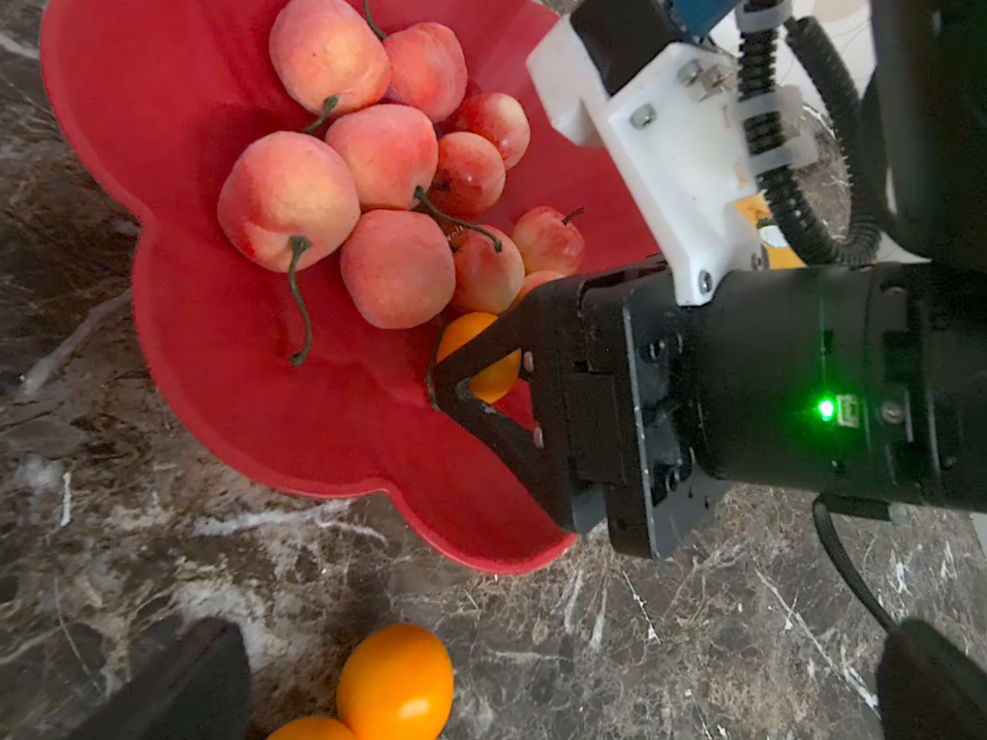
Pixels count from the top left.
Relative to where the gripper currently aims, the red fruit bowl seen at x=166, y=91 lies 0.12 metres to the left and 0.05 metres up.
From the lens, the red fruit bowl seen at x=166, y=91 is about 0.20 metres away.
